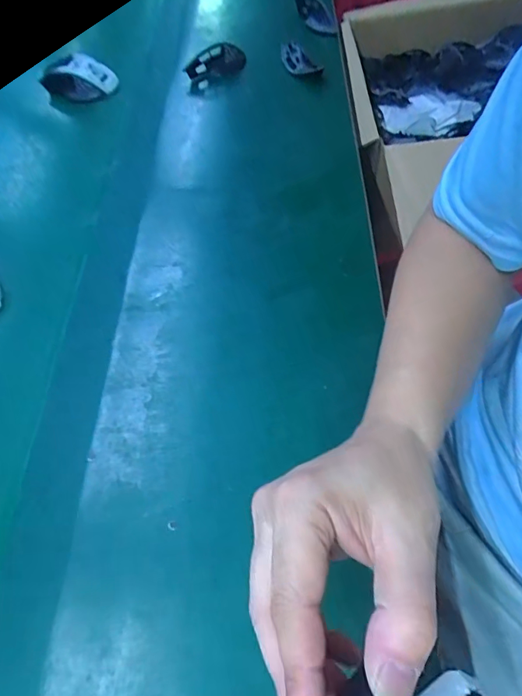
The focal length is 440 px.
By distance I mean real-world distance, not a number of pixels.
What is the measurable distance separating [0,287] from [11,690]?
36.1 centimetres

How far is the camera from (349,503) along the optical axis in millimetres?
199

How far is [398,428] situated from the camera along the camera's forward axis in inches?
9.74

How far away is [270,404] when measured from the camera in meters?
0.370

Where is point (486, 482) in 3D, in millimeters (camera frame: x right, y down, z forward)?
(185, 110, 364)

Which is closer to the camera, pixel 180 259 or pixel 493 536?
pixel 493 536

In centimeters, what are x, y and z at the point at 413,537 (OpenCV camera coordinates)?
(6.7, 8.3, 19.5)

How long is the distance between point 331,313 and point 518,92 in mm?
210

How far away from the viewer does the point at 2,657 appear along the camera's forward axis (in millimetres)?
291

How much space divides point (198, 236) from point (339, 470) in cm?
33.6

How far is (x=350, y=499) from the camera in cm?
20.0

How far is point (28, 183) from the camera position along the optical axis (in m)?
0.580

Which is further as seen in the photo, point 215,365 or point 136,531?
point 215,365

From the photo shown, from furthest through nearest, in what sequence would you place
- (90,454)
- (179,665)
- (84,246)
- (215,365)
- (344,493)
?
(84,246), (215,365), (90,454), (179,665), (344,493)

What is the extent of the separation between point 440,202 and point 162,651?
0.373 metres

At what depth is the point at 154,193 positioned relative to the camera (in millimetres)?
517

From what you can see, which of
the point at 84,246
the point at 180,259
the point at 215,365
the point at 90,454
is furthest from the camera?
the point at 84,246

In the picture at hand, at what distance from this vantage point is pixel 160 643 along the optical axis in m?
0.289

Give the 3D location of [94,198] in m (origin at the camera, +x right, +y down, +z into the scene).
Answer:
(-0.201, -0.180, 0.536)

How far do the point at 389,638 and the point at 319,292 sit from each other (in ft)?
1.008

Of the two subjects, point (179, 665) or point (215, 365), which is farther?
point (215, 365)

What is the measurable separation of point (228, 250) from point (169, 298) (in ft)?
0.272

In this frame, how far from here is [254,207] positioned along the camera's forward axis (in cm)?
51.0
